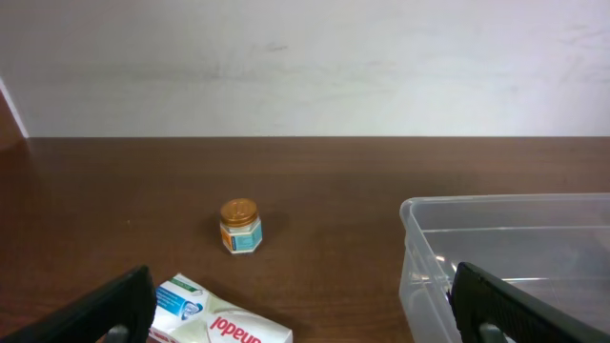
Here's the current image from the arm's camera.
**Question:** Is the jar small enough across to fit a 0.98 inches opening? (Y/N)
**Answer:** N.

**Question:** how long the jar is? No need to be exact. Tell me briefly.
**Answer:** Probably 2 inches.

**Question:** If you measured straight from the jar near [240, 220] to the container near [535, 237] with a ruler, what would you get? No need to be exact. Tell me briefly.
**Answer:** About 11 inches apart.

